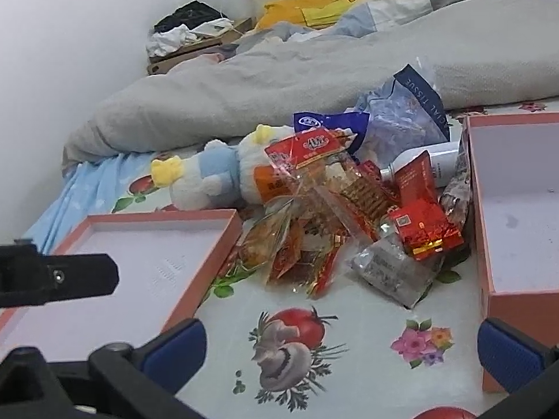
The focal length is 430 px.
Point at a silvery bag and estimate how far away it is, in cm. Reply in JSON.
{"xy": [388, 273], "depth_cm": 43.9}
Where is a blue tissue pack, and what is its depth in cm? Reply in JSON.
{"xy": [405, 111], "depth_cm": 60.3}
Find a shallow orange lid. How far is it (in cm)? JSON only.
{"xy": [196, 277], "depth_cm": 47.2}
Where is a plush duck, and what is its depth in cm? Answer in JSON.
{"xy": [213, 174], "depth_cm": 58.2}
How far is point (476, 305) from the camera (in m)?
0.407
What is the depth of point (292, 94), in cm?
80.3
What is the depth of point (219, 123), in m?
0.819
